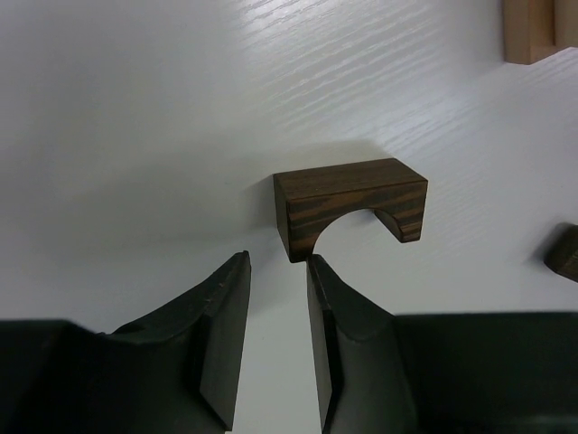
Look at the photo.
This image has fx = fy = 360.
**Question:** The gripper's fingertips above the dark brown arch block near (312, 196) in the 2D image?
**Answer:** No.

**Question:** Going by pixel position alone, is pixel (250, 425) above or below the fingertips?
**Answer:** Pixel (250, 425) appears below the fingertips in the shot.

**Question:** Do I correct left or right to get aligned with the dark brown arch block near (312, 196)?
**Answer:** Relative to the end effector, the dark brown arch block near (312, 196) falls on the right.

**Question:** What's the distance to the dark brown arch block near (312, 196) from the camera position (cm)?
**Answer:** The estimated depth of the dark brown arch block near (312, 196) from the camera is 13.5 cm.

